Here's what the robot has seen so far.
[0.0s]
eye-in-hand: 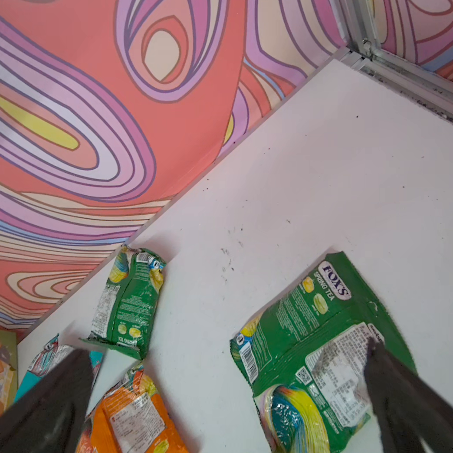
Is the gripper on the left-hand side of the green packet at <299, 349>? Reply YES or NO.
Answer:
YES
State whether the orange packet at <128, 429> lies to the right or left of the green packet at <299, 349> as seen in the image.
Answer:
Left
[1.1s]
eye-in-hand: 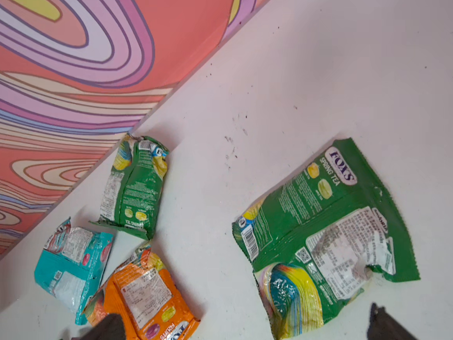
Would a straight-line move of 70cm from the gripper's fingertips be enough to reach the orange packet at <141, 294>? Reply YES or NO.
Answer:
YES
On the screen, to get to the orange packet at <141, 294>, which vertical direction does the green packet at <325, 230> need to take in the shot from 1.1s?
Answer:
Down
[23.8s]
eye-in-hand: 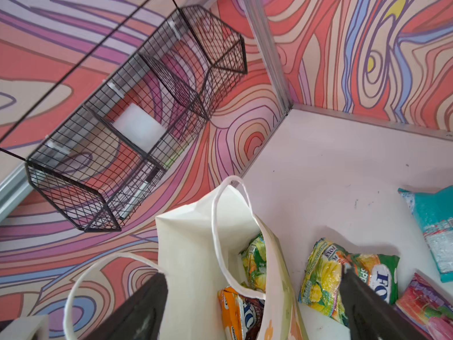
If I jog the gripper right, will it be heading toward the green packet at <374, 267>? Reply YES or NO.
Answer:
YES
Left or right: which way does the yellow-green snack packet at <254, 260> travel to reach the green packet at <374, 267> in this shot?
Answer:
Right
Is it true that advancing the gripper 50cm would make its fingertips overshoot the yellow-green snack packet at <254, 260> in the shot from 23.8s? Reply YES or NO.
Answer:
YES
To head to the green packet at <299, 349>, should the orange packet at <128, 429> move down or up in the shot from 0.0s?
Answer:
Up
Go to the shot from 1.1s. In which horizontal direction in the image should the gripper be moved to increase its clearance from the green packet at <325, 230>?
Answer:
Left
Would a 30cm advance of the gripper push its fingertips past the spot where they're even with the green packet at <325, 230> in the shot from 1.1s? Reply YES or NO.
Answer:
YES
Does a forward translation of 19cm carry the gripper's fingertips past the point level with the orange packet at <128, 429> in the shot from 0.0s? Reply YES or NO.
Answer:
YES
